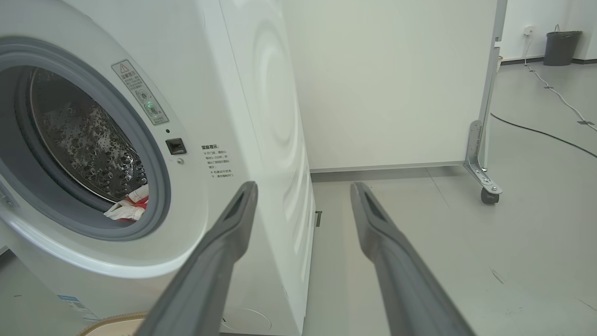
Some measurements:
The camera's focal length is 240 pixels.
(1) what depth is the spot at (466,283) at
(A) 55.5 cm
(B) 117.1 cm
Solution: A
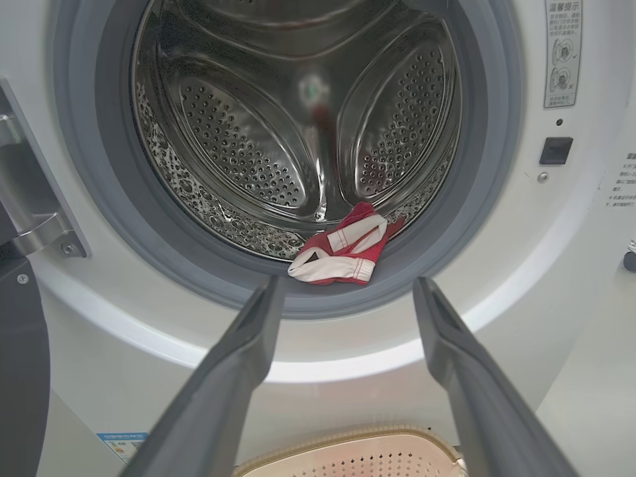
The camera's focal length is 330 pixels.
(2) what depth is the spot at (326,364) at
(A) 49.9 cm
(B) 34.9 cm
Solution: B
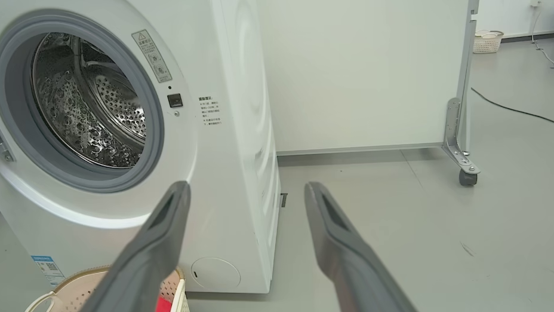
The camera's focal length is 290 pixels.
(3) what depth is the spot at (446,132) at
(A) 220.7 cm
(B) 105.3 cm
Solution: B
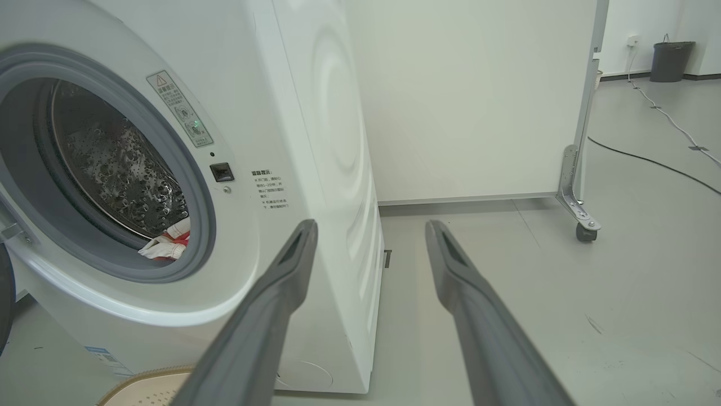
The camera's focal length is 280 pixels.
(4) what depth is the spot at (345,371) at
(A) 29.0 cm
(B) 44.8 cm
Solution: B
